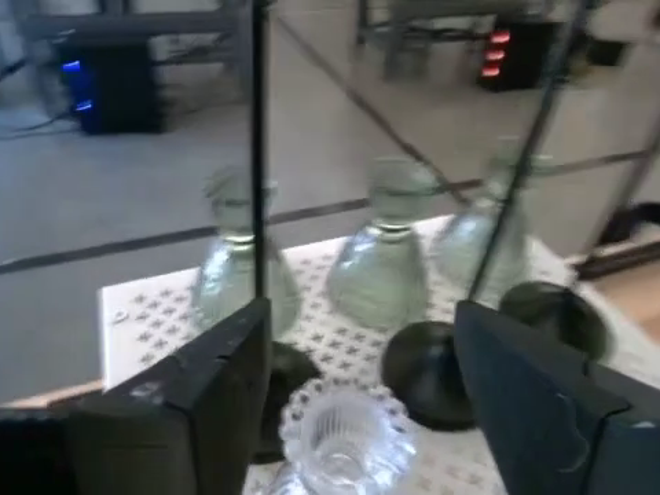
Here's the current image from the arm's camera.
Between pixel <593, 338> and pixel <230, 338>, which is further from where the shot was taken? Use a full sentence. -> In this photo, of pixel <230, 338> and pixel <593, 338>, the more distant one is pixel <593, 338>.
What's the distance from my viewpoint to pixel <160, 253> (m)? No need to be exact. Use a full sentence. -> Pixel <160, 253> is at a depth of 1.8m.
Please tell me the depth of pixel <98, 123> as seen from the camera. Answer in m. No need to be exact. Use a full sentence. -> The distance from the camera to pixel <98, 123> comes out to 2.5m.
Which sits in front relative to the camera, the white perforated metal stand at <143, 310> or pixel <28, 33>? Use a full sentence. -> Comparing the white perforated metal stand at <143, 310> and pixel <28, 33>, the smaller distance from the camera belongs to the white perforated metal stand at <143, 310>.
How much is the distance from pixel <593, 338> to the white perforated metal stand at <143, 310> (m)? No need to be exact. Use a full sentence. -> From pixel <593, 338> to the white perforated metal stand at <143, 310> it is 0.3m.
Camera distance of pixel <8, 180> (m)? No need to be exact. Use a full sentence. -> The camera is separated from pixel <8, 180> by 2.2m.
